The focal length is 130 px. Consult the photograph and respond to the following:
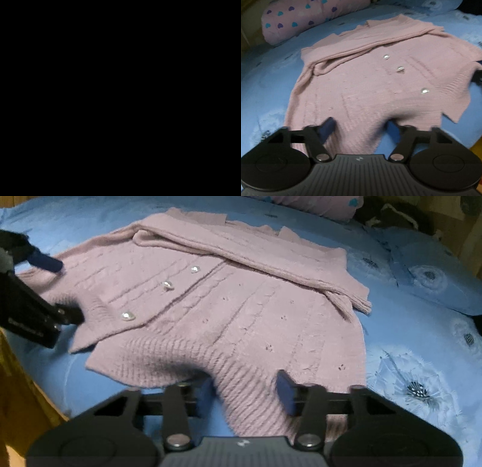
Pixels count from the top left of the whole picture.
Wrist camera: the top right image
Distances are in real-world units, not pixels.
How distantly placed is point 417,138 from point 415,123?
1.93 inches

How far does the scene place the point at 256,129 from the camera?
199mm

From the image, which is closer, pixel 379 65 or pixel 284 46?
pixel 379 65

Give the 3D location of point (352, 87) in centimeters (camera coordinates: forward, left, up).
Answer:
(20.2, 1.4, 1.7)

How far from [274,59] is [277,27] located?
348 mm

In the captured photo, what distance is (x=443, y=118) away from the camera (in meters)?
0.127

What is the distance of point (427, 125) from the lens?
12.2cm

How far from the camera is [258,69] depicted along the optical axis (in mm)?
509

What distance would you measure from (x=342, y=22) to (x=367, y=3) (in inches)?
13.85

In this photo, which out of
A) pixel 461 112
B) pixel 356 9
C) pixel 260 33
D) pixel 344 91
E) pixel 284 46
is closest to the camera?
pixel 461 112

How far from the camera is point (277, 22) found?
1.985 feet

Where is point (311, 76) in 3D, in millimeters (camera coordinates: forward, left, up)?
(272, 115, 49)

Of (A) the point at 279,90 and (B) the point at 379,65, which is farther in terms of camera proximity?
(A) the point at 279,90

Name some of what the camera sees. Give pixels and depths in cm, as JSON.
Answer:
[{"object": "blue sheet", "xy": [259, 85], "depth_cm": 35.3}, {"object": "small pink knit cardigan", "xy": [369, 79], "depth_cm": 20.8}]

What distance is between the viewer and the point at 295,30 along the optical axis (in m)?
0.704

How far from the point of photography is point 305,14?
2.142ft

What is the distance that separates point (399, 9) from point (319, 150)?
78.1 cm

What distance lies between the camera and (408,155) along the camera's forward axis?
6.3 centimetres
